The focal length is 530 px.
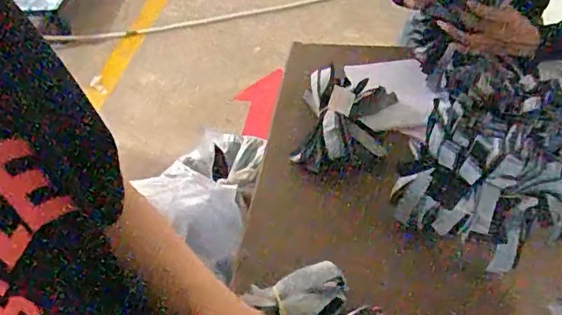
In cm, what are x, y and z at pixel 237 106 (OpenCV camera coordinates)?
(-19.1, -22.2, 231.2)

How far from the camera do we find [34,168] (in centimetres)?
29.2

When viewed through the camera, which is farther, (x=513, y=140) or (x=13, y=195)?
(x=513, y=140)

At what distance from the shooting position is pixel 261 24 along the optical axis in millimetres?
2388

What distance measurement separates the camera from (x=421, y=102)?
0.87 metres

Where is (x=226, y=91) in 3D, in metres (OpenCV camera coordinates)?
(-0.241, -0.290, 2.329)

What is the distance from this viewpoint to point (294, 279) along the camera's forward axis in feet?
2.00

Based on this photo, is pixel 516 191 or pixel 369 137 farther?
pixel 369 137

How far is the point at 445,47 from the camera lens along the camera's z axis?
842 millimetres

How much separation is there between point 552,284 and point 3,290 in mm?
617

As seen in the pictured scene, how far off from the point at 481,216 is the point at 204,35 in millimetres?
1957

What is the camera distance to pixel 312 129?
33.59 inches

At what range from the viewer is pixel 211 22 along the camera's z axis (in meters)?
2.41

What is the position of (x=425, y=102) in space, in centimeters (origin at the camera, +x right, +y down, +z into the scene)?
(23.6, -8.9, 86.2)

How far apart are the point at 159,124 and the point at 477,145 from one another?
75.46 inches

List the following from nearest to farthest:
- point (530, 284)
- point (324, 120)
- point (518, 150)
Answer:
point (518, 150)
point (530, 284)
point (324, 120)

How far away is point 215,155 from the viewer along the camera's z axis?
4.373 feet

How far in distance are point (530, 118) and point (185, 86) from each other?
1.93 meters

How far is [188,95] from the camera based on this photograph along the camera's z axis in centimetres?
237.2

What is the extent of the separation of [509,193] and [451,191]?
0.06 m

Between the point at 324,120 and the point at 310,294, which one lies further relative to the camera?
the point at 324,120

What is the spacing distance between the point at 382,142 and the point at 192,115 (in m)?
1.61

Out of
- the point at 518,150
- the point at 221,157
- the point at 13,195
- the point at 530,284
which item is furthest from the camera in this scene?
the point at 221,157
